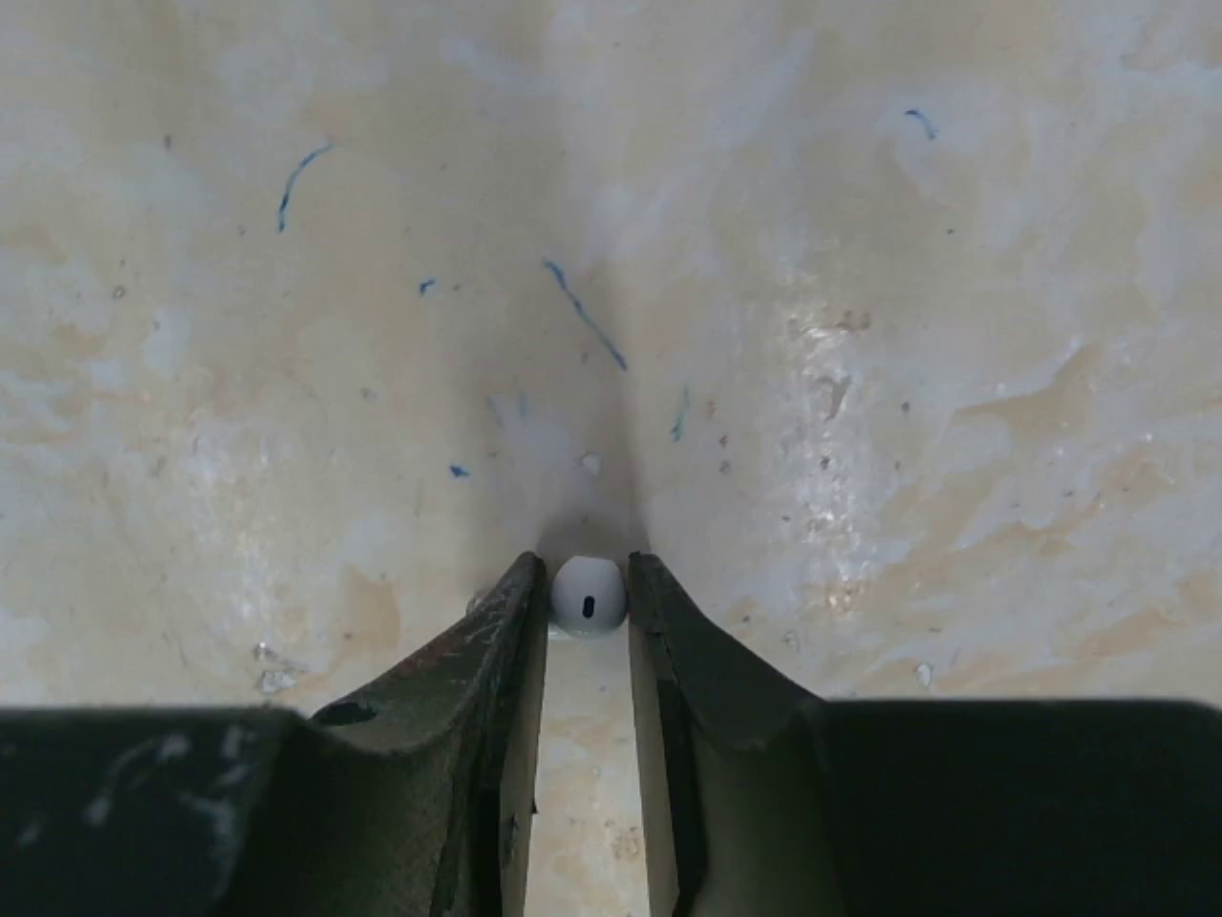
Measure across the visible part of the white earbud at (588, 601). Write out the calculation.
Actual size ≈ 1.4 cm
Edge pixels: (588, 558), (588, 635)
Size in pixels = 635 − 558 = 77 px
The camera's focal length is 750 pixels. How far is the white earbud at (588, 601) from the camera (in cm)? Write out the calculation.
Depth = focal length × actual size ÷ size in pixels = 750 × 1.4 ÷ 77 = 13.6 cm
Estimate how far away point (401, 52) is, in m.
0.124
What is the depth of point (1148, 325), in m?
0.136
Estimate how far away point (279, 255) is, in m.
0.134
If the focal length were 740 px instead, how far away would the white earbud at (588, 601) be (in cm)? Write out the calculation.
Depth = focal length × actual size ÷ size in pixels = 740 × 1.4 ÷ 77 = 13.5 cm
